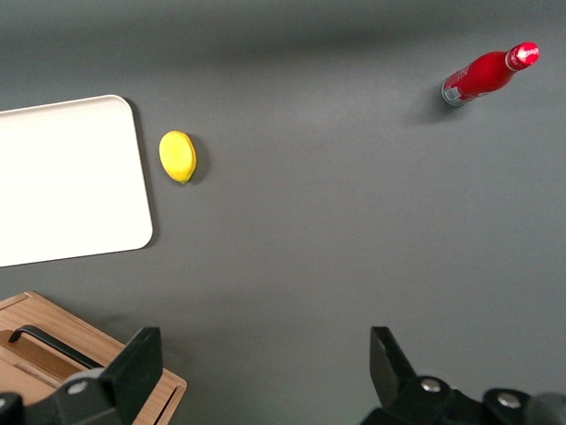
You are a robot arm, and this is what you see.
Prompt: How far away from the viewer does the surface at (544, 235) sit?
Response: 0.621 m

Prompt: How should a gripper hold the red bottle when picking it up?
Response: Gently, around its body

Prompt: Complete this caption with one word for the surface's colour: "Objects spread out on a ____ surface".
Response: Gray

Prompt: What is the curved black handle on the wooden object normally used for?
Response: Gripping and moving it

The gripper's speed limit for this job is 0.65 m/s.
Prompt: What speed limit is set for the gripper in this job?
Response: The gripper's speed limit is 0.65 m/s.

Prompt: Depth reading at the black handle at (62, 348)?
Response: 0.528 m

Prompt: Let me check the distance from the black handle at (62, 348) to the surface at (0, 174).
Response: 0.337 m

